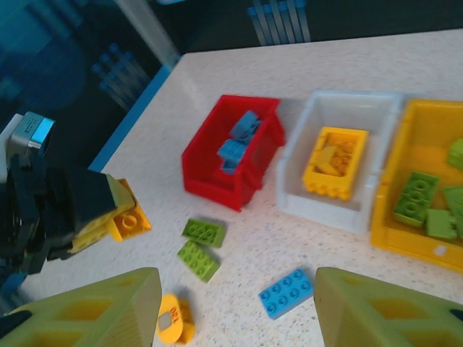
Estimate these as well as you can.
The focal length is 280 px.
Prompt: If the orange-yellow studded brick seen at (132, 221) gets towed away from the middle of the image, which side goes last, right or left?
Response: right

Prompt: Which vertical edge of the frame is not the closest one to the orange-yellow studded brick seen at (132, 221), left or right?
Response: right

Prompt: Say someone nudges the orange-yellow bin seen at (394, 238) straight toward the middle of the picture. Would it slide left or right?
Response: left

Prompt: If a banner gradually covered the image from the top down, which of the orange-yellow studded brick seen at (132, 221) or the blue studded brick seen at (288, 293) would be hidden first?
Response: the orange-yellow studded brick

